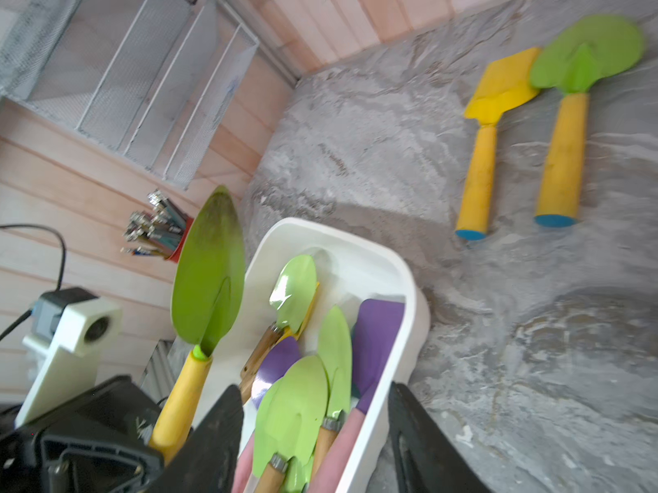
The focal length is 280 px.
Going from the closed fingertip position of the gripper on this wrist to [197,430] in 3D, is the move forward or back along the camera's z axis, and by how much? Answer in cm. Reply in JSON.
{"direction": "back", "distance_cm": 2.4}

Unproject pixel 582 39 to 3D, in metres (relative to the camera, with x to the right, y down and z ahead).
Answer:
(0.219, -0.167, 0.246)

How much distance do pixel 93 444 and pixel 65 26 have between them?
0.540 m

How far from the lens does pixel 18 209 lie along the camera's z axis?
0.467 meters

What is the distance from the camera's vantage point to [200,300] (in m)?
0.170

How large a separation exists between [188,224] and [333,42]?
1.492ft

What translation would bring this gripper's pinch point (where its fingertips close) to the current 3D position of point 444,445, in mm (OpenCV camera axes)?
(31, -5, -28)

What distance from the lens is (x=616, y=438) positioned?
175 mm

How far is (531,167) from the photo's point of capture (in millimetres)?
258

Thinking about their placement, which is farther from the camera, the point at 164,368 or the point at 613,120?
the point at 164,368

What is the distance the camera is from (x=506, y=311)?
0.233 metres

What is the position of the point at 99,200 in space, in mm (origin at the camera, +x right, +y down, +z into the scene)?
(-462, -86, 534)

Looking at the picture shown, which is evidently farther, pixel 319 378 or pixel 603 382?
pixel 319 378

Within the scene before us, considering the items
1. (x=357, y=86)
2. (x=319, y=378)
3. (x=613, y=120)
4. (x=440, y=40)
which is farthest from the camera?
(x=357, y=86)

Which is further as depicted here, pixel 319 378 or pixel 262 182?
pixel 262 182

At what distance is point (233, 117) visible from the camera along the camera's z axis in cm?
66.2

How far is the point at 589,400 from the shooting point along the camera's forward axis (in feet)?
0.614

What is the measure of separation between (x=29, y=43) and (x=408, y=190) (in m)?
0.564

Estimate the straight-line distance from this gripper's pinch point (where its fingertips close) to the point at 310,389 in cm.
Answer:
24.6

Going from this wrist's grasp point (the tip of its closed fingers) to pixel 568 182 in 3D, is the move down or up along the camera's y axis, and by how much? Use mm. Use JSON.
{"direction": "up", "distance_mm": 95}

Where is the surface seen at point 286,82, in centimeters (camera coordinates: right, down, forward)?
(-11.5, -40.4, 71.7)

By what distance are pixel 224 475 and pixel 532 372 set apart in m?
0.224

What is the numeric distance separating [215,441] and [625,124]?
1.088 ft

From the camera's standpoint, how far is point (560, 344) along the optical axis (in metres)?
0.205

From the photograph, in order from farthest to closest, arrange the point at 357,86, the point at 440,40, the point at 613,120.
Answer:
the point at 357,86 > the point at 440,40 > the point at 613,120

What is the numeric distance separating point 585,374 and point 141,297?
74.6cm

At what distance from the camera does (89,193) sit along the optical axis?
0.523 meters
